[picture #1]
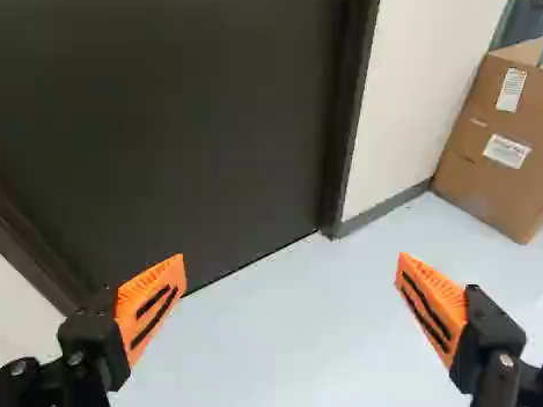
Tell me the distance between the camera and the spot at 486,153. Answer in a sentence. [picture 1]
The depth is 1.186 m.
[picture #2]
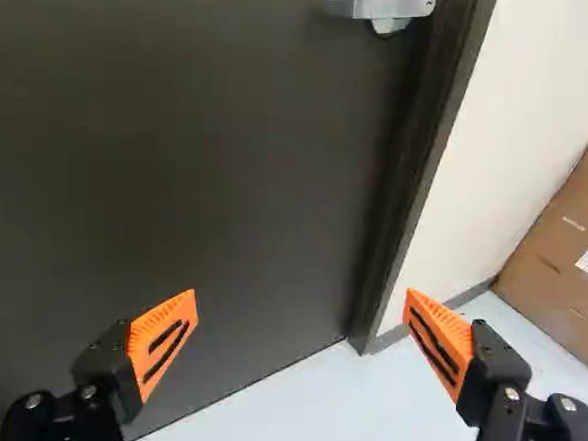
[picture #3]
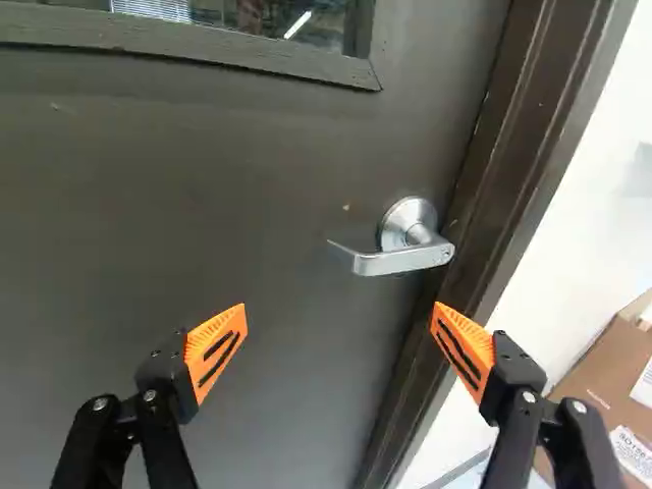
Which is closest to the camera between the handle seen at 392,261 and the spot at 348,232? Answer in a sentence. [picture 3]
The handle seen at 392,261 is closest.
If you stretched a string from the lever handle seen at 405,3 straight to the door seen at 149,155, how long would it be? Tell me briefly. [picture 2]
Best guess: 0.376 m.
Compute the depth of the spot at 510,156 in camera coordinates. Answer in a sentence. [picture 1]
I'd estimate 1.112 m.
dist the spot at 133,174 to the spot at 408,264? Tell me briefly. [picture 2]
roughly 0.666 m
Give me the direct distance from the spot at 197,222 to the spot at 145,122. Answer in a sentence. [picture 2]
It comes to 0.172 m.
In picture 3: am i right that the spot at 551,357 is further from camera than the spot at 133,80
yes
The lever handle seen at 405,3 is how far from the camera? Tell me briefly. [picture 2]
About 0.341 m.
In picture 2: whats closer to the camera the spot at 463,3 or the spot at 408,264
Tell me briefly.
The spot at 463,3, it seems.
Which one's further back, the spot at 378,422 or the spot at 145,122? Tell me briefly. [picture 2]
the spot at 378,422
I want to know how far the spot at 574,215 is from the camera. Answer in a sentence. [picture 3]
The depth is 0.315 m.
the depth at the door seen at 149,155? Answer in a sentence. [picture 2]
I'd estimate 0.372 m.
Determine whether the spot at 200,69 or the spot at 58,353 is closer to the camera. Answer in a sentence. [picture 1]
The spot at 200,69 is nearer the lens.
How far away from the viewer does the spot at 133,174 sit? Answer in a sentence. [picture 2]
The camera is 0.378 m from the spot at 133,174.
